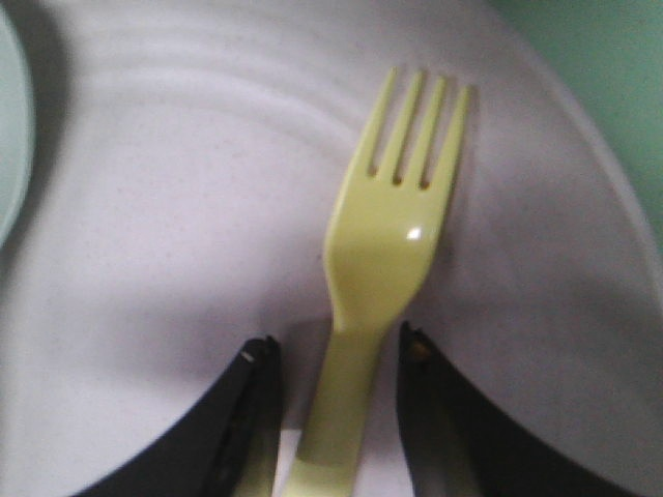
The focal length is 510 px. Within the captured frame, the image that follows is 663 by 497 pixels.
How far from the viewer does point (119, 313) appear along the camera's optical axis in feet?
0.434

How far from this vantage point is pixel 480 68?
10.4 centimetres

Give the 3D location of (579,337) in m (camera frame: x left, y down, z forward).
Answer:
(-0.055, 0.022, 0.112)

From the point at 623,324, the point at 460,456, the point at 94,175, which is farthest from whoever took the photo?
the point at 94,175

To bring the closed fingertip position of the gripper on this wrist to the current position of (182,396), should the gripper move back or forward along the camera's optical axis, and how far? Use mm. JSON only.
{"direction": "forward", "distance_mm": 19}

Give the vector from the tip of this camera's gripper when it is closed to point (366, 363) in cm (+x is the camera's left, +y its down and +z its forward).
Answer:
(-0.6, -0.1, 0.6)

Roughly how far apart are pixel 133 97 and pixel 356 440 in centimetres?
9.9

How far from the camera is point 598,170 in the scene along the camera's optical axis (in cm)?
9.5

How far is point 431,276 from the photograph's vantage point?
0.125m

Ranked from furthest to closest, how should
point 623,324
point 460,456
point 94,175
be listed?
1. point 94,175
2. point 623,324
3. point 460,456

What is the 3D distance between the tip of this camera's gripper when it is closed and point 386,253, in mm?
30

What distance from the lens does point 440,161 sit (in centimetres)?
11.5

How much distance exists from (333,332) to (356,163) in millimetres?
41

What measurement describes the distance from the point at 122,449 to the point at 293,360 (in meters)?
0.054

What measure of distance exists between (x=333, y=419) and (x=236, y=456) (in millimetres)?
55

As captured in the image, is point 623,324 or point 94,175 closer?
point 623,324

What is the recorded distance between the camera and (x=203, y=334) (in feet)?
0.434

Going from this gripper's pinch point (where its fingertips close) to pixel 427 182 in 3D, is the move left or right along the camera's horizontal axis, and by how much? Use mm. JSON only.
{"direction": "right", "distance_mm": 20}

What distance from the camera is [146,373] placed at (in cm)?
13.5

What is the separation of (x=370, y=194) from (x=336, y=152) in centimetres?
1.4

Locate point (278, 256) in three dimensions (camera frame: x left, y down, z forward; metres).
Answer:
(0.013, 0.005, 0.128)

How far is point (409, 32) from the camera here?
0.108 meters

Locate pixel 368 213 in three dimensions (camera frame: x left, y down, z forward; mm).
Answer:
(-9, -5, 119)

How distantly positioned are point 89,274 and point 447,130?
9.5 cm

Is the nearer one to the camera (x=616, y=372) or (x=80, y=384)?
(x=616, y=372)

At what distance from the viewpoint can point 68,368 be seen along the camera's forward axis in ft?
0.445

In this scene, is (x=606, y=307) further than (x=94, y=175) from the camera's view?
No
